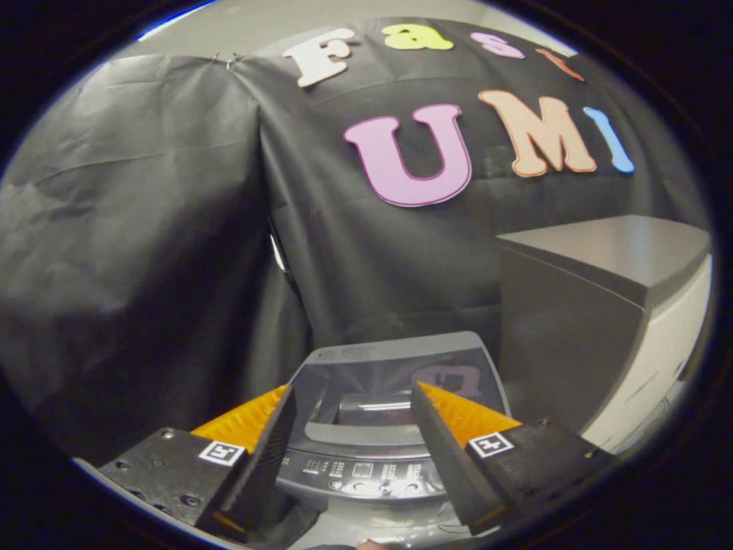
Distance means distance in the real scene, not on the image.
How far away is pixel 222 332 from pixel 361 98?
44.4 centimetres

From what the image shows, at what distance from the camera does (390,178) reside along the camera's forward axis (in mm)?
297

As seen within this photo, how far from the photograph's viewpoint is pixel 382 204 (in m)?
0.311

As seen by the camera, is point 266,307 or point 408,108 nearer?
point 408,108

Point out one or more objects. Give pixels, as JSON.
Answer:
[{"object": "small grey washing machine", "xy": [386, 374]}, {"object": "taller grey cabinet", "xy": [592, 305]}]

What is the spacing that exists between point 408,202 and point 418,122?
0.441 ft

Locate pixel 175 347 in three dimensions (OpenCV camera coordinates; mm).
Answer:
(-269, 116, 264)

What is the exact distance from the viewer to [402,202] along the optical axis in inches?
11.94

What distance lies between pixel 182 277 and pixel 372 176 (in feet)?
0.986

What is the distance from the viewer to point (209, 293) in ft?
1.022

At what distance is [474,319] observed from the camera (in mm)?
326

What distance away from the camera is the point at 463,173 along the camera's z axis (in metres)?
0.280

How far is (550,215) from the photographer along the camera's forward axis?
10.61 inches

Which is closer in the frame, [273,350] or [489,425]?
[489,425]

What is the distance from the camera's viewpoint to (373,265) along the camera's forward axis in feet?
1.074

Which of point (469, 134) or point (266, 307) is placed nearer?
point (469, 134)

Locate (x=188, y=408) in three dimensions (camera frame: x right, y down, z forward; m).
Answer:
(-0.264, 0.226, 0.248)

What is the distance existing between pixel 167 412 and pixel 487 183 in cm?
57.8
